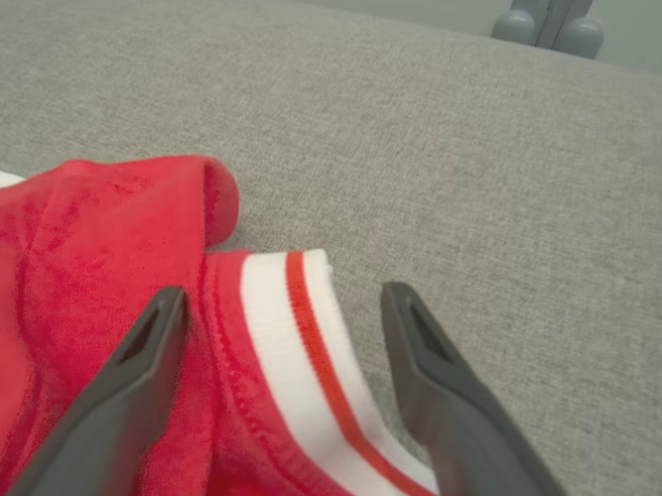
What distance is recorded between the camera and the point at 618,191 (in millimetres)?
193

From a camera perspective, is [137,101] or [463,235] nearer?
[463,235]

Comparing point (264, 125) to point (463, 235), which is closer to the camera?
point (463, 235)

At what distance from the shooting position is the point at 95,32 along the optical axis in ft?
0.854

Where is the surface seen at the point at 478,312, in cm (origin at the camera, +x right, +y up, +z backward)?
(4.5, -2.0, -15.6)

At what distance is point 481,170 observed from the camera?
19.7 cm

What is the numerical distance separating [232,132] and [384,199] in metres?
0.072

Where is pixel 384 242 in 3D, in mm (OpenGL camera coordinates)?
(18, 2, -171)

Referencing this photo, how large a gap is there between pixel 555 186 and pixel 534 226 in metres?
0.024

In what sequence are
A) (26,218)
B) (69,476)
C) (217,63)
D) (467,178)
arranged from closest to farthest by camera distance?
(69,476) < (26,218) < (467,178) < (217,63)

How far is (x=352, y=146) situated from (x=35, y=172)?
13.0cm

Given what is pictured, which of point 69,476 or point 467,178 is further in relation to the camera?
point 467,178

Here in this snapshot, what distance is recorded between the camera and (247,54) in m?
0.248

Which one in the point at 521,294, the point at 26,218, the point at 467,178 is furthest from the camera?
the point at 467,178

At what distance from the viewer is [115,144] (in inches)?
7.79

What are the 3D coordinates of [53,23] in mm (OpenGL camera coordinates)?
(-160, 131, -266)

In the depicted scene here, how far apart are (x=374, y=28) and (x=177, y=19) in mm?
114

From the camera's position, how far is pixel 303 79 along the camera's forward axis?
233 mm

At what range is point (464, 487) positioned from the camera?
2.78 inches

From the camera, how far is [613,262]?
17.1 centimetres

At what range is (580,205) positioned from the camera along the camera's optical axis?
18.7 centimetres

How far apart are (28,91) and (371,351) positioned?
0.674ft

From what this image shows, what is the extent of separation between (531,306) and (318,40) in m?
0.180
